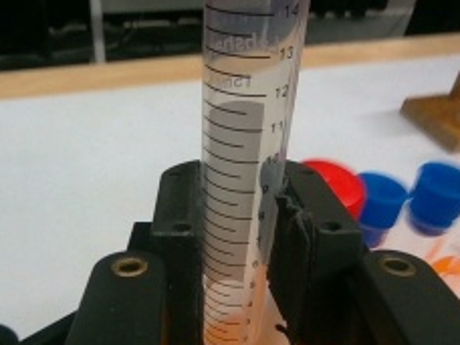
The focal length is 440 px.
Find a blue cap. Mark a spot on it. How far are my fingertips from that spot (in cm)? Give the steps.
Where the fingertips would meet: pixel (233, 213), depth ≈ 11.4 cm
Blue cap: pixel (442, 188), depth ≈ 13.0 cm
Ahead = object depth - fingertip depth = 13.0 - 11.4 = 1.6 cm
Right of the fingertips ≈ 6.4 cm
Down from the fingertips ≈ -0.6 cm
Straight-line distance = √(ahead² + right² + down²) = √(1.6² + 6.4² + (-0.6)²) = 6.6 cm
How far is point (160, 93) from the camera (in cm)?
40.3
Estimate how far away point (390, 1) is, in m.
2.612
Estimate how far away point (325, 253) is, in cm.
7.3
